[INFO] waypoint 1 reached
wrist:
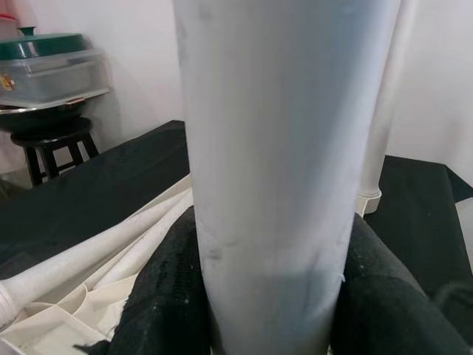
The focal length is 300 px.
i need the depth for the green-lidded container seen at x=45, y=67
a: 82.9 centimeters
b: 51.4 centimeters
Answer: a
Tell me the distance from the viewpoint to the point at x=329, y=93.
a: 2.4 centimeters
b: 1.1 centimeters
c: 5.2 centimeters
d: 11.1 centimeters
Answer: c
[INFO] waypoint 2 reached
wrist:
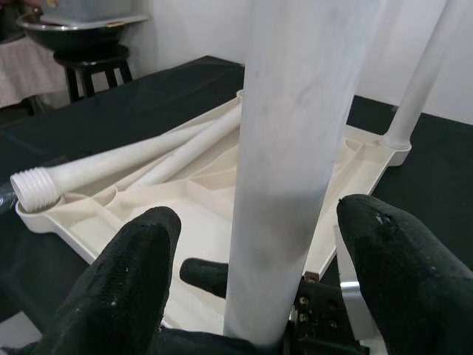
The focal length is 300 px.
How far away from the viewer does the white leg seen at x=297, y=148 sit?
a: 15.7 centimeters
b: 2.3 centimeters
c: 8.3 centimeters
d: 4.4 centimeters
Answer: c
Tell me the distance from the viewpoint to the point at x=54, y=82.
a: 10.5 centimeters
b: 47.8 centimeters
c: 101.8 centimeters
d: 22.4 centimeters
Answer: c
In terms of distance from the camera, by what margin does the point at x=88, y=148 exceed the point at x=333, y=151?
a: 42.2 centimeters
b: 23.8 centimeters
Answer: a
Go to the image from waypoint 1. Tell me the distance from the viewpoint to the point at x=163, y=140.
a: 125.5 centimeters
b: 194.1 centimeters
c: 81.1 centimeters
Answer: c
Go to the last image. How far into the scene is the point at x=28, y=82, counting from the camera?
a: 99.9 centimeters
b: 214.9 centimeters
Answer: a
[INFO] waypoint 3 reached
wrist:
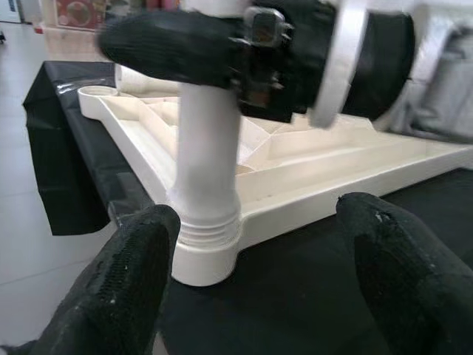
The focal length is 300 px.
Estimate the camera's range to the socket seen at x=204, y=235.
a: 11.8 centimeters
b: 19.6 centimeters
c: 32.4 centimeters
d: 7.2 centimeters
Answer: b
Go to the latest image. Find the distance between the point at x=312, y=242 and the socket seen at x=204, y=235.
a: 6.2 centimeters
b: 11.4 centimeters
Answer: b
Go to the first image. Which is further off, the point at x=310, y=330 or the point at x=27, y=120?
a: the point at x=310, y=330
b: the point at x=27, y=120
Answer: b
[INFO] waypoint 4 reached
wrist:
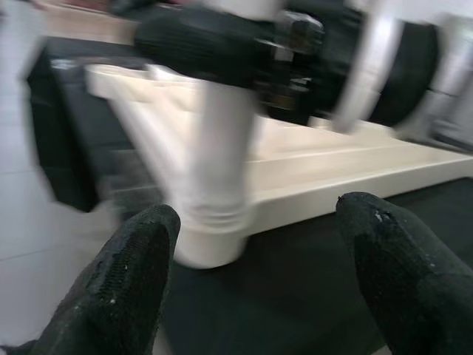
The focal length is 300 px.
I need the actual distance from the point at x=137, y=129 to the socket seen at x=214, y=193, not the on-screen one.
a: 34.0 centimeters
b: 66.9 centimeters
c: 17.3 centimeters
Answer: c
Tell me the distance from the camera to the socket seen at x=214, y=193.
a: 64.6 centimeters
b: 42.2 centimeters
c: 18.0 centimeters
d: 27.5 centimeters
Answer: c
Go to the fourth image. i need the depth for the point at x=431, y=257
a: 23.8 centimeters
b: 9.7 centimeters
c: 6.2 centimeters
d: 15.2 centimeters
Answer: c
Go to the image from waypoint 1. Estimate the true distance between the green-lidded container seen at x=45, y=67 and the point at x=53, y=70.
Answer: 2.2 centimeters
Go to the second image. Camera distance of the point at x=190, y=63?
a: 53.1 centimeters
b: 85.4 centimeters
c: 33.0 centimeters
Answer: b
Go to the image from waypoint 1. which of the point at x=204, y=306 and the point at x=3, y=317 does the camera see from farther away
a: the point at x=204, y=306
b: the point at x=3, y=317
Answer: b
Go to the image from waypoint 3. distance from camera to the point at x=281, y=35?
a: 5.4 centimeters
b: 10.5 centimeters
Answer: b
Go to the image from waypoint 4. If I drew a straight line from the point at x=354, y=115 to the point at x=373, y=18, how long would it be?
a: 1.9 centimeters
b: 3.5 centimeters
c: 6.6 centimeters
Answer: b
